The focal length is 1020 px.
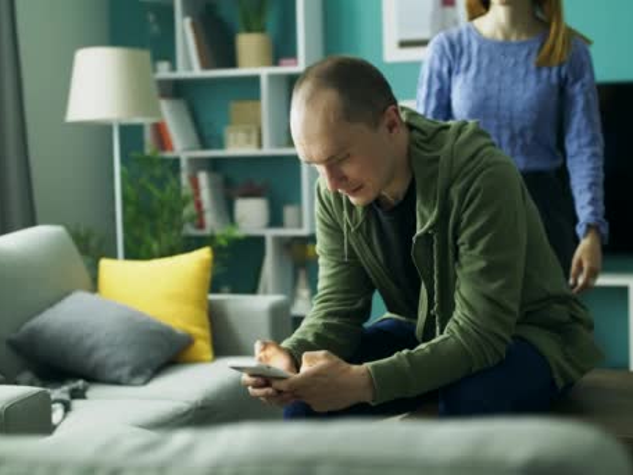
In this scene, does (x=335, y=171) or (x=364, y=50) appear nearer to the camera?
(x=335, y=171)

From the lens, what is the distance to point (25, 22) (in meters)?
4.45

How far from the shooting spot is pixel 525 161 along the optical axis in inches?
94.3

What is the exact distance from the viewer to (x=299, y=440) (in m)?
0.51

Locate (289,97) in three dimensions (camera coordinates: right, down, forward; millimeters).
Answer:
(-127, -656, 4804)

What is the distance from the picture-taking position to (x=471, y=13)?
252 cm

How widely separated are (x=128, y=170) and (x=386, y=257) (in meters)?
3.24

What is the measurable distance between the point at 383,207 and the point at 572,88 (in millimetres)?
754

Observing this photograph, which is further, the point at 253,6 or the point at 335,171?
the point at 253,6

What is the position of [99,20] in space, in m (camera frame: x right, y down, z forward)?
(-1.06, -1.06, 5.01)

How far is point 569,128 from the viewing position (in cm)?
246

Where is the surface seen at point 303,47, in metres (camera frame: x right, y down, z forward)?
(-0.06, -0.83, 4.48)

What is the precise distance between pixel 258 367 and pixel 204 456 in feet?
3.98

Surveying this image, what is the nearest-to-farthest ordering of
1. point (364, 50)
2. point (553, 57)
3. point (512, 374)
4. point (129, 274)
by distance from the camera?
point (512, 374) → point (553, 57) → point (129, 274) → point (364, 50)

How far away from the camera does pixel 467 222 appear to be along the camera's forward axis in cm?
181

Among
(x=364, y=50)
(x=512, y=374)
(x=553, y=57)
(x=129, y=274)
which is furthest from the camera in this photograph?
(x=364, y=50)

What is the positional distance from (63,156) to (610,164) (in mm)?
2426

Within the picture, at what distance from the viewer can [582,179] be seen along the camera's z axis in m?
2.45

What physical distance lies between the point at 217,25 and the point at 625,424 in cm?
345

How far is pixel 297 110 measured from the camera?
5.77 feet

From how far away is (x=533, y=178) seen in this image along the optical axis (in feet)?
7.86

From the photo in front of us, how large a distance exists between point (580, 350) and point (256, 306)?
1.48 metres
